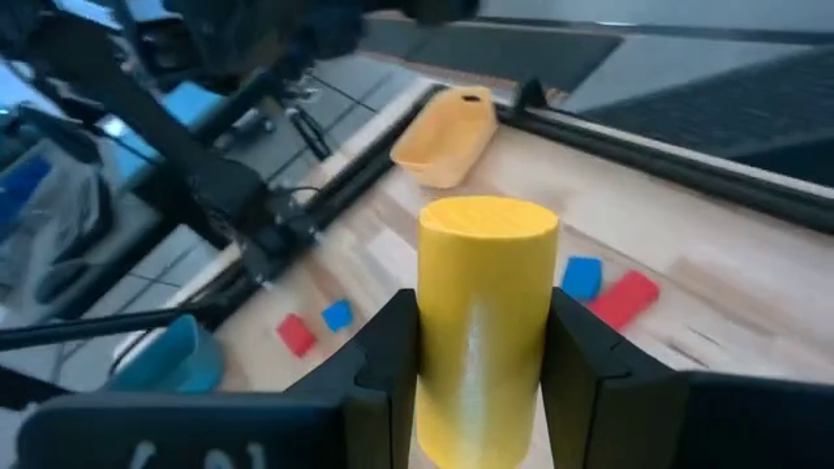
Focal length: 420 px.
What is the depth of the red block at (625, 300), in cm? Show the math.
Physical size ≈ 3.1 cm
Opposite edges: (613, 285), (637, 314)
Apparent size = √((637 − 613)² + (314 − 285)²) = 38 px
Depth = focal length × physical size / apparent size = 420 × 3.1 / 38 = 34.3 cm
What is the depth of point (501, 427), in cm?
9.1
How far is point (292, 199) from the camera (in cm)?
70.3
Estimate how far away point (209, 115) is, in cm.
89.3
